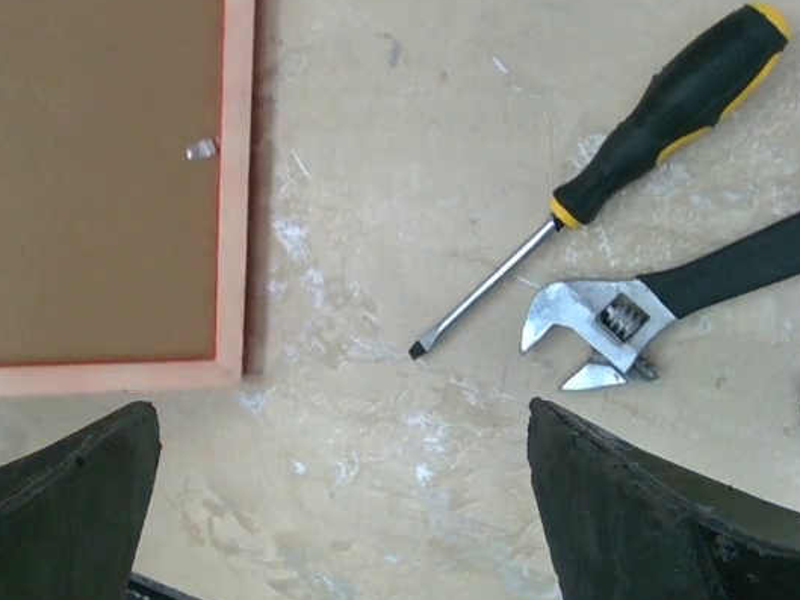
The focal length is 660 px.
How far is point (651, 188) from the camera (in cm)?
27.2
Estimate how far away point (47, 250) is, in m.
0.346
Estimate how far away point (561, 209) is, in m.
0.272
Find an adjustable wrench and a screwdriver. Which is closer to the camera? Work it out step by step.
Adjustable wrench: pixel (617, 312), depth: about 27.4 cm
Screwdriver: pixel (702, 85), depth: about 23.5 cm
Depths: 23.5 < 27.4
Closer to the camera: screwdriver
